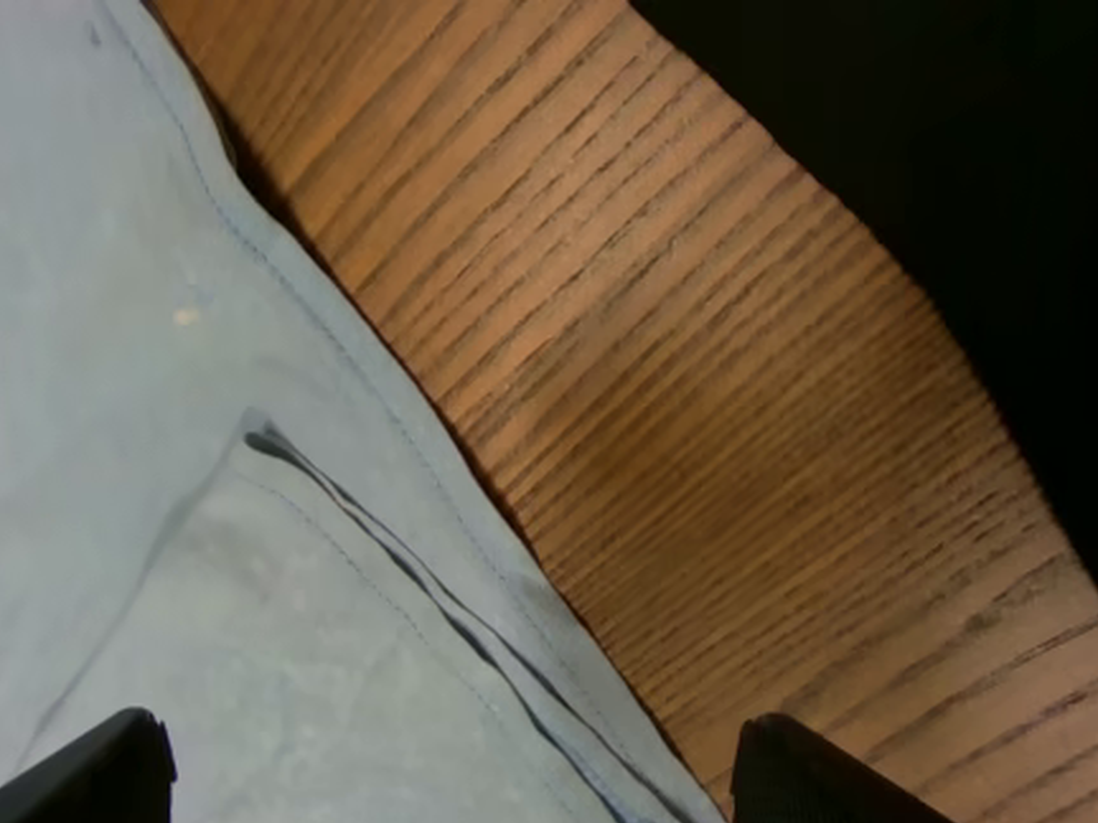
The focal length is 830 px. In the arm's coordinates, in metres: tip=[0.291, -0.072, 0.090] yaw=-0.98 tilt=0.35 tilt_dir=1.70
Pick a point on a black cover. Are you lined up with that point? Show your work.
Black cover: pixel (1030, 135)
Going straight down, the gripper lands at: (591, 498)
Offset right in the image ≈ 0.072 m
Offset up in the image ≈ 0.075 m
Image right, in the arm's axes = (cos(yaw), sin(yaw)) = (cos(-0.98), sin(-0.98)) = (0.557, -0.830)
Image up, in the arm's axes = (-sin(yaw), cos(yaw)) = (0.830, 0.557)
Move = offset right × image right + offset up × image up = 0.072 × (0.557, -0.830) + 0.075 × (0.830, 0.557) = (0.102, -0.018) m
Goal = tip + move = (0.291, -0.072) + (0.102, -0.018) = (0.393, -0.090) m
Length of the move = √(0.102² + (-0.018)²) = 0.104 m
Lined up (within 0.02 m)? 0.104 ≥ 0.02, so no
